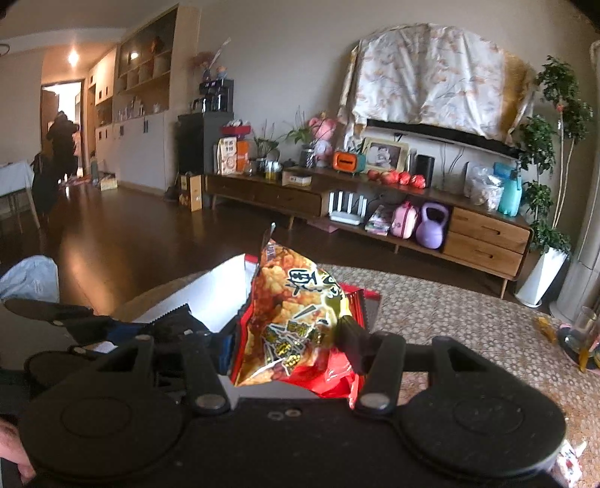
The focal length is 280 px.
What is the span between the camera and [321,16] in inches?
61.45

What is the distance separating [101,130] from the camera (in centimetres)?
347.2

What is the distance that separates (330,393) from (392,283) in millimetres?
472

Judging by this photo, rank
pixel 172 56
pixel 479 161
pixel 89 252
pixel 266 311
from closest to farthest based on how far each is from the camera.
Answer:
pixel 266 311
pixel 479 161
pixel 89 252
pixel 172 56

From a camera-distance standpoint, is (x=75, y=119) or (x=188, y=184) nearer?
(x=188, y=184)

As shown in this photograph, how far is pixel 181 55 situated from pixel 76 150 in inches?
142.43

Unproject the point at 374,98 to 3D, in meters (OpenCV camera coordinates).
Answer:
(0.519, -1.036, 1.580)

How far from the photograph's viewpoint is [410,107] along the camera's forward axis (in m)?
1.482

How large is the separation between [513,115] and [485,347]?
156.2 centimetres

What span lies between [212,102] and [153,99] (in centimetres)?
105.1

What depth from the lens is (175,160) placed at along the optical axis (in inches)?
105.18

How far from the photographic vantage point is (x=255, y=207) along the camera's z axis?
246.9 cm

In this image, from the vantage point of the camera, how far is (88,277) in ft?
4.616

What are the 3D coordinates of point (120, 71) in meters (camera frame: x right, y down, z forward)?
(-2.565, -2.696, 2.825)

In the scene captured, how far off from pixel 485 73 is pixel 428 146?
0.663 meters

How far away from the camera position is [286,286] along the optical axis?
131 millimetres

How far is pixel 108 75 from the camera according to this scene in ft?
9.676

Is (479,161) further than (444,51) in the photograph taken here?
Yes

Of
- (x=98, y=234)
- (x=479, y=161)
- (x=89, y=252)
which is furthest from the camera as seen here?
(x=98, y=234)

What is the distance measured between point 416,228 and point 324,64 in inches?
54.31

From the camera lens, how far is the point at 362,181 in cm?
162.8

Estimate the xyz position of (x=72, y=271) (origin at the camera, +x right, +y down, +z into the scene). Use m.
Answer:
(-1.512, 0.104, 1.451)

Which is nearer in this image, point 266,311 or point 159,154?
point 266,311
